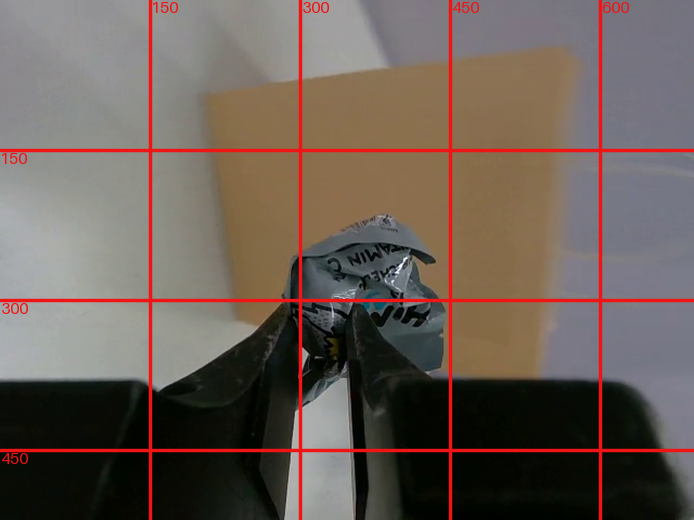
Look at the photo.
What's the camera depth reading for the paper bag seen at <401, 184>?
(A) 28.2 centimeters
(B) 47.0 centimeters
A
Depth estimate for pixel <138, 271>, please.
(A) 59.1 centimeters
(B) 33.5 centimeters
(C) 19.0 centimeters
B
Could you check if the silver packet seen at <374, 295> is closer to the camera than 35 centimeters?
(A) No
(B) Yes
B
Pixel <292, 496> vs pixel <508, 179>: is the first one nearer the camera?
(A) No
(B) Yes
A
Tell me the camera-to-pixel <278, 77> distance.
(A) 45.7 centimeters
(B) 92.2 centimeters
A
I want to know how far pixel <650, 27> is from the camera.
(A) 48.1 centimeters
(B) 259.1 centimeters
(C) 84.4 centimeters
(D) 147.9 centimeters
A
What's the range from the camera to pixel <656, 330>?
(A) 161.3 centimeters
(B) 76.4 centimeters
B
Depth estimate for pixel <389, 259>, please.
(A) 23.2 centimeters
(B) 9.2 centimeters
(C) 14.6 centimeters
C
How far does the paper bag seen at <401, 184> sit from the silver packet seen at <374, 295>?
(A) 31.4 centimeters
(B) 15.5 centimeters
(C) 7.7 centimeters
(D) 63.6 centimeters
B
